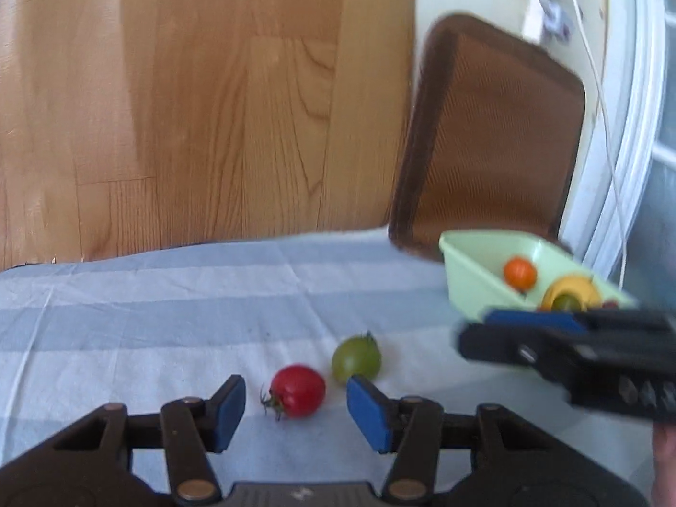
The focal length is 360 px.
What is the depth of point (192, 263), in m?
0.34
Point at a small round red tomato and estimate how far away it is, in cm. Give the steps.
Location: (298, 391)
Edges: (284, 367), (315, 411)
Span in the image = √((315 − 284)² + (411 − 367)²) = 54 px
Real span ≈ 2.8 cm
Distance = focal length × real span / span in the image = 360 × 2.8 / 54 = 18.7 cm
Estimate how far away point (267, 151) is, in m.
0.35
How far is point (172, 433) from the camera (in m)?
0.08
